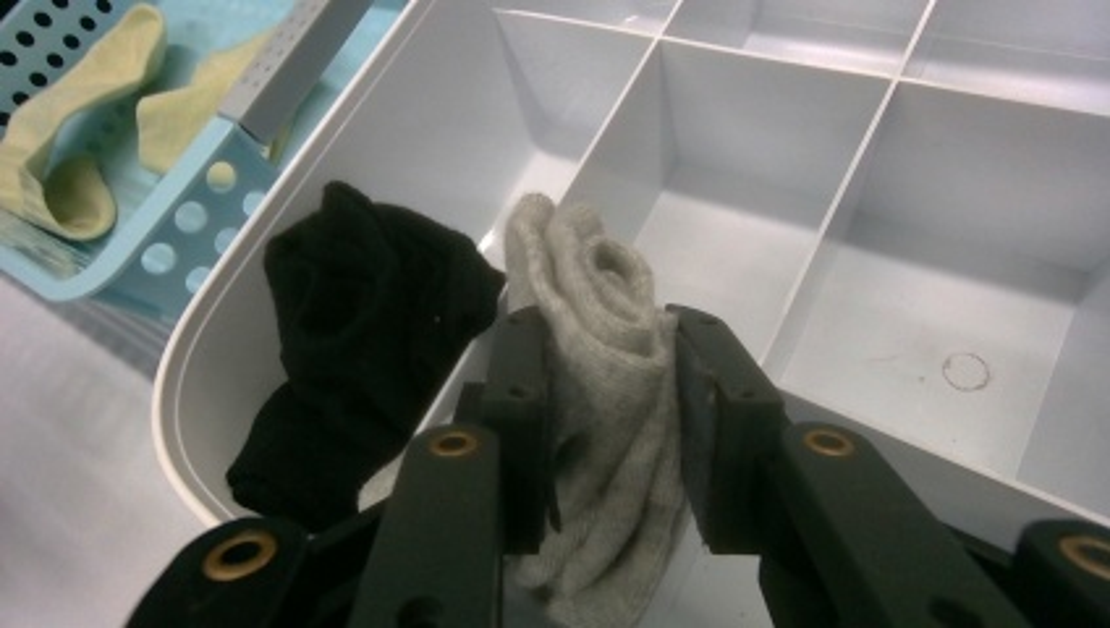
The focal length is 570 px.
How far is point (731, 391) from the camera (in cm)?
7.4
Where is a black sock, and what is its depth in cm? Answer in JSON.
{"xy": [352, 328], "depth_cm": 11.7}
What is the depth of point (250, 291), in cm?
14.7
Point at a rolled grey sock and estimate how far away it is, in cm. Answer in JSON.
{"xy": [595, 302], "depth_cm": 9.9}
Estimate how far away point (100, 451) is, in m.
0.233
